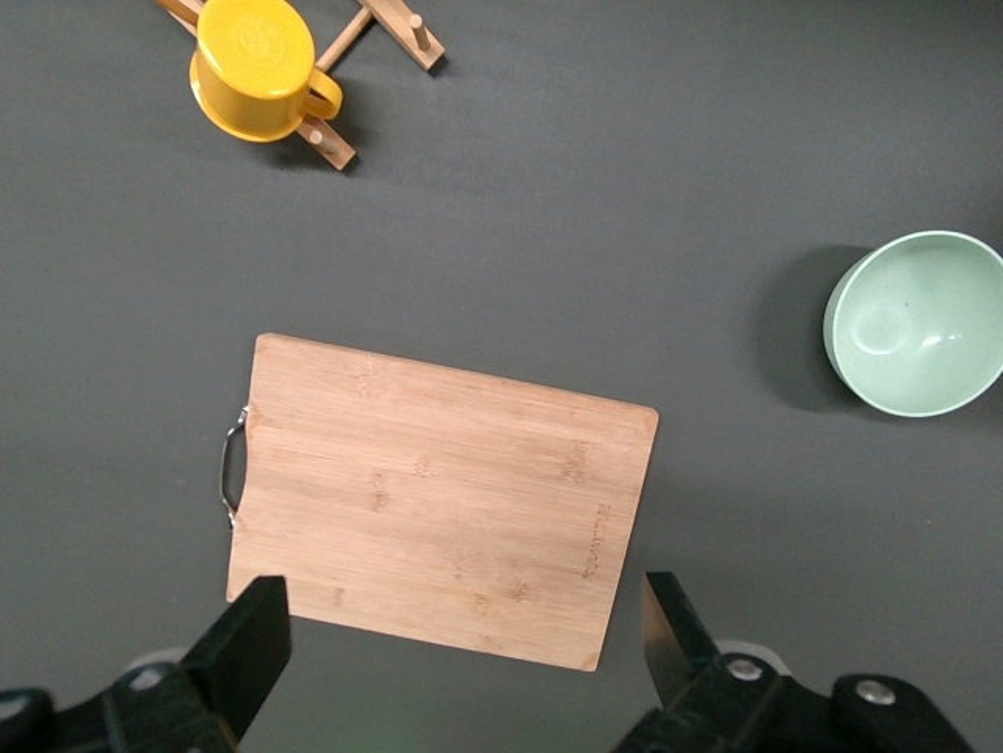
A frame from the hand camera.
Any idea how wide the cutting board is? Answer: Approximately 0.33 m
